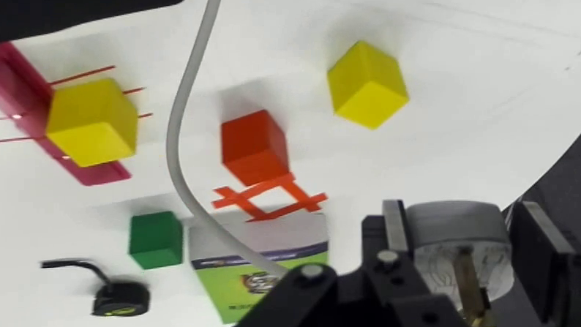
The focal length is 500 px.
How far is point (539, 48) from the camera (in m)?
0.48
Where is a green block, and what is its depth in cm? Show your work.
Pixel: (156, 232)
Opposite edges: (151, 214), (159, 267)
Apparent span = sqrt((159 - 151)**2 + (267 - 214)**2) = 54 px
Physical span ~ 6.4 cm
Depth = focal length * physical span / apparent span = 500 * 6.4 / 54 = 59.3 cm
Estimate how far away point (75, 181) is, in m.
0.53
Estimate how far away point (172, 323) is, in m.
0.90
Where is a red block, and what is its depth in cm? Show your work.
Pixel: (254, 145)
Opposite edges: (243, 117), (263, 181)
Apparent span = sqrt((263 - 243)**2 + (181 - 117)**2) = 67 px
Physical span ~ 6.5 cm
Depth = focal length * physical span / apparent span = 500 * 6.5 / 67 = 48.5 cm
